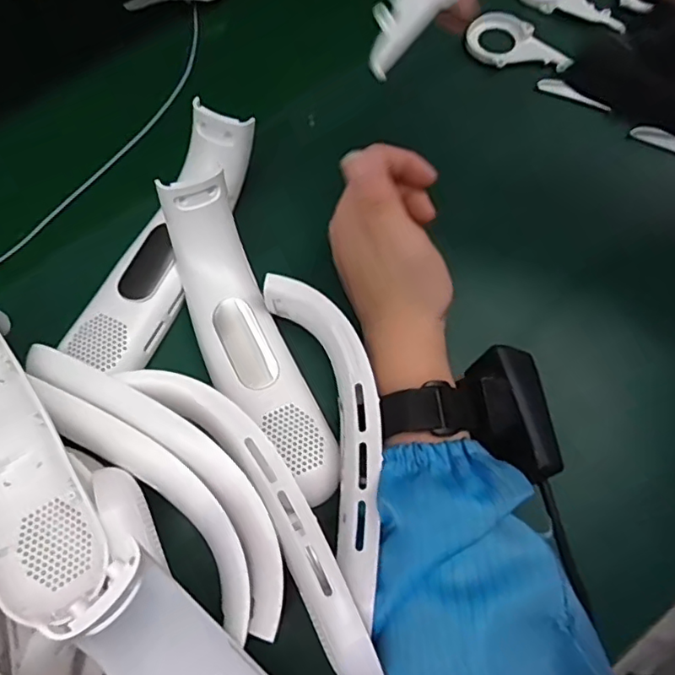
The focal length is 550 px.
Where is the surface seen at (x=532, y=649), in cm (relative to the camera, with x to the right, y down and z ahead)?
(8.2, 13.4, 25.0)

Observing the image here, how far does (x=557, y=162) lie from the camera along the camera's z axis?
495 millimetres

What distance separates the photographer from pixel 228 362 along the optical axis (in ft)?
1.06

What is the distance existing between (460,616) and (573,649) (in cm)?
5.8

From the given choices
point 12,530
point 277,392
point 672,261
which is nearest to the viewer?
point 12,530

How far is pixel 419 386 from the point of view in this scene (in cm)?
29.0

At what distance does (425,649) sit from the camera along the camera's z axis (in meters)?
0.24

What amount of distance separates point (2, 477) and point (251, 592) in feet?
0.44

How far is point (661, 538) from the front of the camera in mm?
381

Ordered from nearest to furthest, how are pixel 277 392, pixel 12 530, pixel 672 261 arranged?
1. pixel 12 530
2. pixel 277 392
3. pixel 672 261

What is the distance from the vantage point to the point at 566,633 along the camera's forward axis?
0.846ft

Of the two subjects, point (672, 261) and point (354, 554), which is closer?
point (354, 554)

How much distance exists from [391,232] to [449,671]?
0.20 metres

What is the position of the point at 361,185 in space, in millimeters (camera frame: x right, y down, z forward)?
(10, -75, 276)

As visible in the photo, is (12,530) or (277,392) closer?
(12,530)

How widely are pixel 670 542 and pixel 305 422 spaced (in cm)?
24.7

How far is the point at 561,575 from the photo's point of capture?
26.7cm

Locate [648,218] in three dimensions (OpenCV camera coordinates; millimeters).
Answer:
(237, -92, 467)

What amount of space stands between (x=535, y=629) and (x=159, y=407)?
0.20 metres

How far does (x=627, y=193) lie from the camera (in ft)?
1.54

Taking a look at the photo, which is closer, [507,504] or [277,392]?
[507,504]

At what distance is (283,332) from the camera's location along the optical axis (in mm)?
348

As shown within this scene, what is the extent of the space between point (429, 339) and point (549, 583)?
12.2cm
